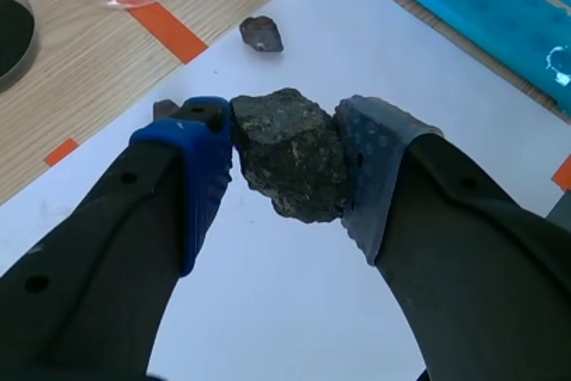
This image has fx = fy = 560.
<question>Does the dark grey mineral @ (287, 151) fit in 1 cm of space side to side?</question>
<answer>Nope.</answer>
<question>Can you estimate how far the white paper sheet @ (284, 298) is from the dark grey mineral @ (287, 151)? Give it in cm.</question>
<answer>15.9 cm.</answer>
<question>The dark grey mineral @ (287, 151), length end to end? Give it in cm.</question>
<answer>3.9 cm.</answer>
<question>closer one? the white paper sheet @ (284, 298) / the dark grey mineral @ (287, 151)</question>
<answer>The dark grey mineral.</answer>
